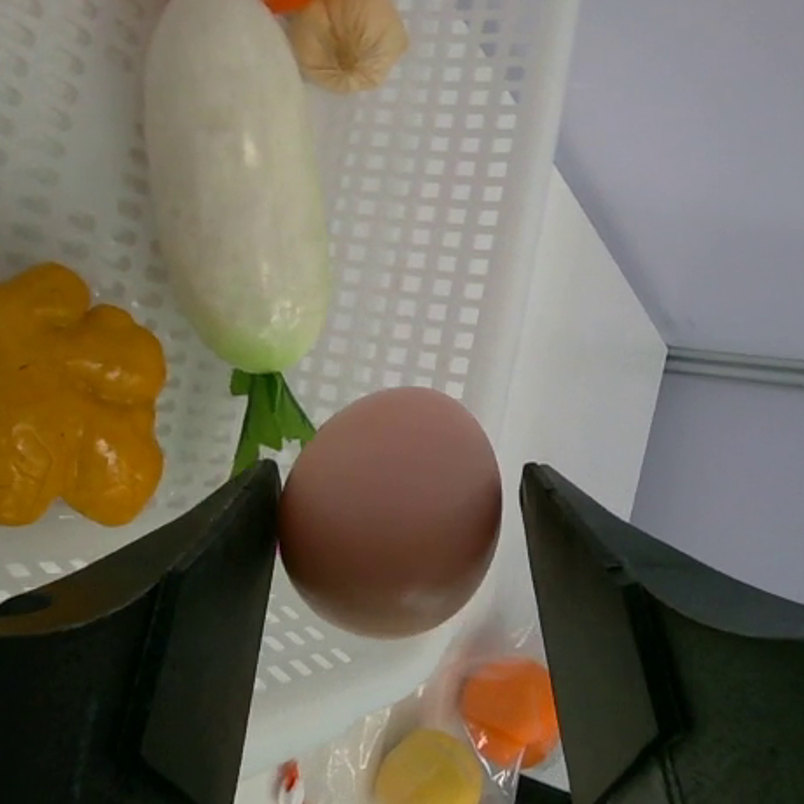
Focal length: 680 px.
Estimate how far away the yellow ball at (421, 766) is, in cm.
44.9
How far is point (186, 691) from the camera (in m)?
0.084
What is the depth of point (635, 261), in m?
0.675
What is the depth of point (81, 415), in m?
0.206
